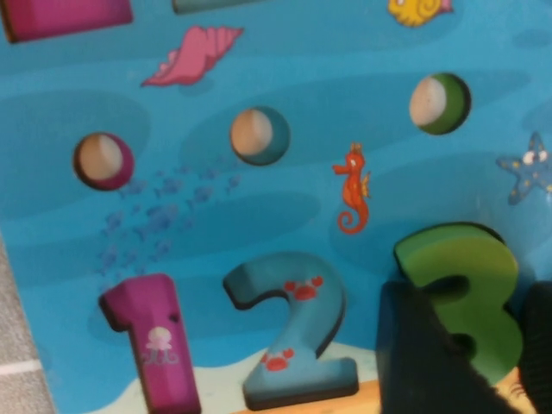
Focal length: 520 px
Q1. Give me the range from the camera to the blue board seen at (285, 70).
A1. 108 millimeters.

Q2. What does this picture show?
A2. It shows a colourful sea-themed children's number puzzle with dark gripper fingers at the green number 3.

Q3. How far is the point at (136, 200) from me, looking through this camera?
A3. 114 millimeters.

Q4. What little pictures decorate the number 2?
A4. Red crabs

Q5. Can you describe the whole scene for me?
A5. A blue, underwater-themed number puzzle board fills most of the view, with a purple 1, a blue 2 and a green 3 along the lower part and a row of round holes above them. Sea creatures such as an orange seahorse, a blue starfish and a school of little fish are printed on it, along with a pink shell. Dark gripper fingers reach in at the lower right around the green 3, and a bit of grey surface shows at the left edge.

